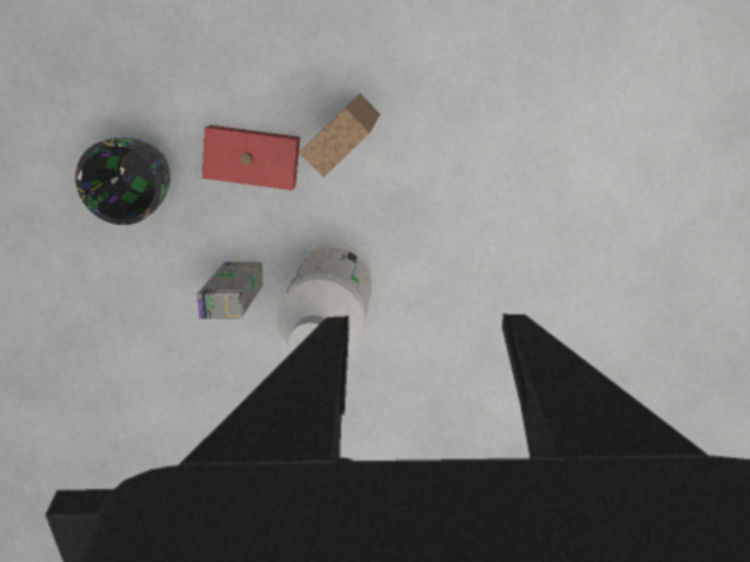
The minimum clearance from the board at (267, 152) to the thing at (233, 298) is 0.067 meters.
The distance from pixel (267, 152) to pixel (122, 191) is 0.123 meters.
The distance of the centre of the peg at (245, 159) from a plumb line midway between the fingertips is 0.140 meters.
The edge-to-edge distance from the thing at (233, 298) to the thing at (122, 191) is 0.065 meters.
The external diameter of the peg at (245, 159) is 0.008 meters.
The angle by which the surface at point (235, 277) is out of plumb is 0°.
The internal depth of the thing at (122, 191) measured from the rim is 0.046 meters.
